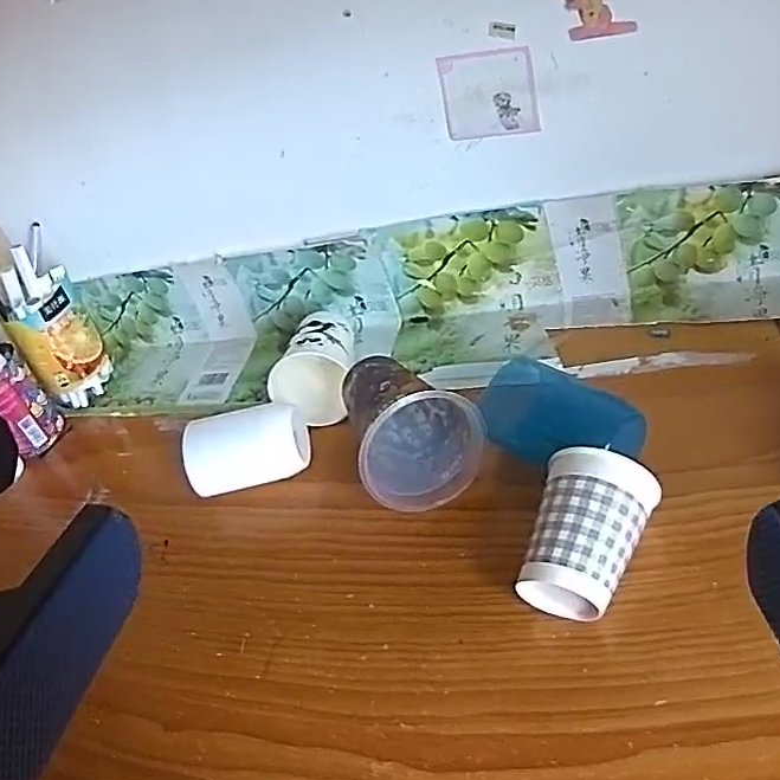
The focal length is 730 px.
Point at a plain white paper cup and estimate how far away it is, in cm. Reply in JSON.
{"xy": [255, 445], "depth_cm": 52.5}
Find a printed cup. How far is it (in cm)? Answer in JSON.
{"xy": [597, 504], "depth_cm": 39.0}
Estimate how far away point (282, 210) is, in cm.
63.2
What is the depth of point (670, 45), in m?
0.495
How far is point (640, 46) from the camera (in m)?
0.500
